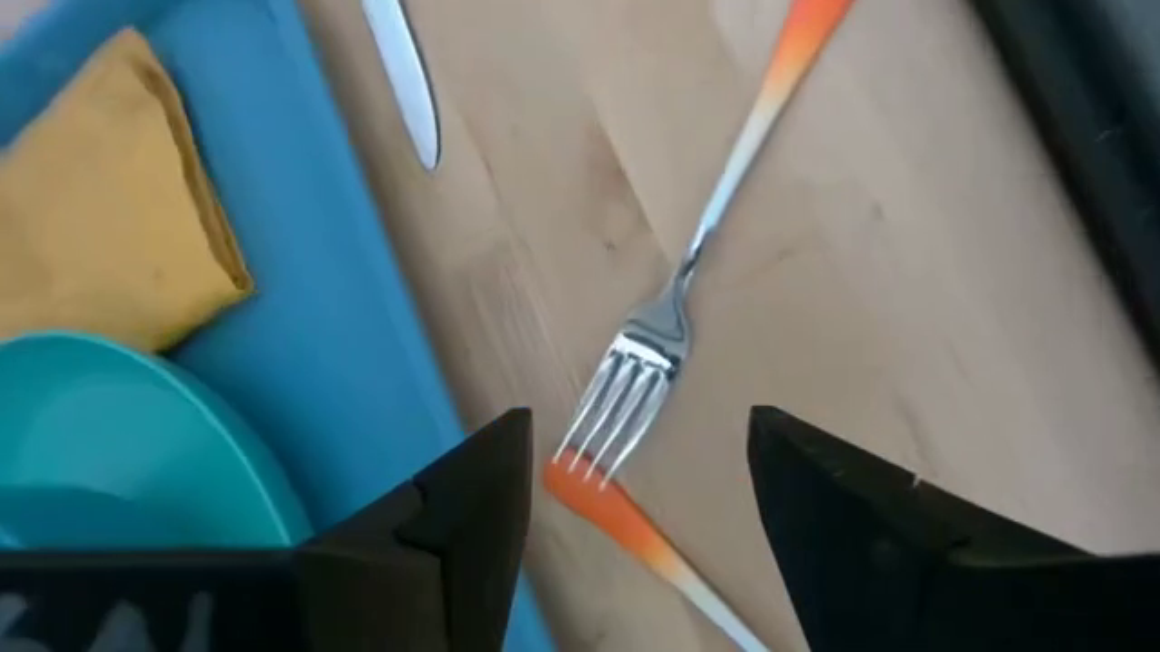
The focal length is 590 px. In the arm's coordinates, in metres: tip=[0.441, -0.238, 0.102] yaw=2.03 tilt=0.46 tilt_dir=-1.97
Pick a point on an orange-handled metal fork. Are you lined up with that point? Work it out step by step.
Orange-handled metal fork: pixel (658, 326)
Going straight down, the gripper lands at: (700, 378)
Offset right in the image ≈ -0.015 m
Offset up in the image ≈ 0.017 m
Image right, in the arm's axes = (cos(yaw), sin(yaw)) = (cos(2.03), sin(2.03)) = (-0.443, 0.896)
Image up, in the arm's axes = (-sin(yaw), cos(yaw)) = (-0.896, -0.443)
Move = offset right * image right + offset up * image up = -0.015 * (-0.443, 0.896) + 0.017 * (-0.896, -0.443) = (-0.009, -0.021) m
Goal = tip + move = (0.441, -0.238) + (-0.009, -0.021) = (0.432, -0.259) m
Length of the move = sqrt((-0.009)^2 + (-0.021)^2) = 0.023 m
Lined up (within 0.02 m)? 0.023 >= 0.02, so no
